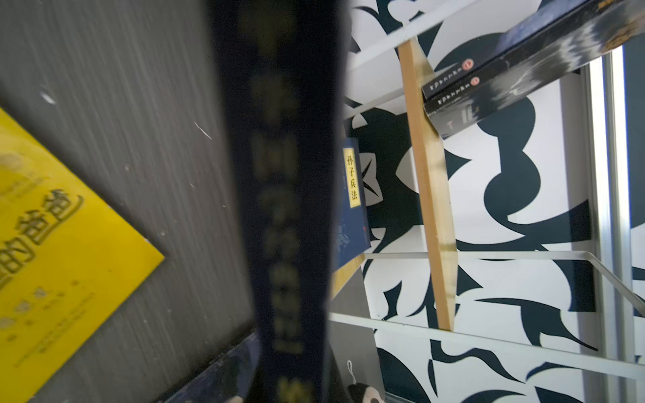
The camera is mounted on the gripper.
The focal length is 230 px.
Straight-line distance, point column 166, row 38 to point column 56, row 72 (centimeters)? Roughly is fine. roughly 10 cm
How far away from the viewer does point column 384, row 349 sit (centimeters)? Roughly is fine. roughly 8 cm
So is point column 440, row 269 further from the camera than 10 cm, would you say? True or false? true
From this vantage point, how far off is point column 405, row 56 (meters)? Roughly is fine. roughly 0.21 m
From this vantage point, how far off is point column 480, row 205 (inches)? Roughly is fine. roughly 17 in
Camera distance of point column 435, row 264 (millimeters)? roughly 230 mm
